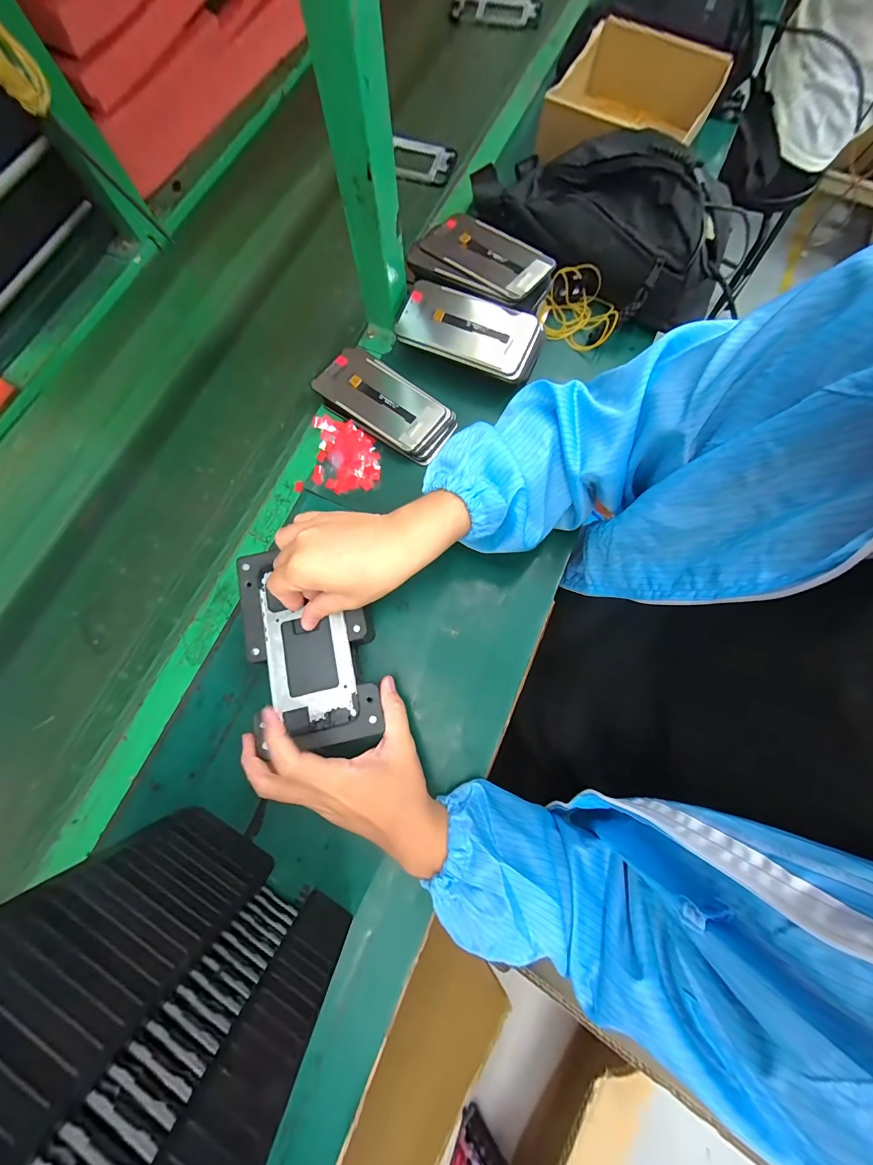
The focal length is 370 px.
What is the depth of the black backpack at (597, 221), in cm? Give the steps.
Edge pixels: (487, 164), (702, 317)
Actual size ≈ 31.5 cm
Apparent size = √((702 − 487)² + (317 − 164)²) = 264 px
Distance from the camera = focal length × actual size ÷ apparent size = 370 × 31.5 ÷ 264 = 44.1 cm
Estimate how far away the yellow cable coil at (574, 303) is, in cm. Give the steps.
Edge pixels: (580, 263), (580, 353)
Actual size ≈ 11.2 cm
Apparent size = 353 − 263 = 90 px
Distance from the camera = focal length × actual size ÷ apparent size = 370 × 11.2 ÷ 90 = 46.0 cm
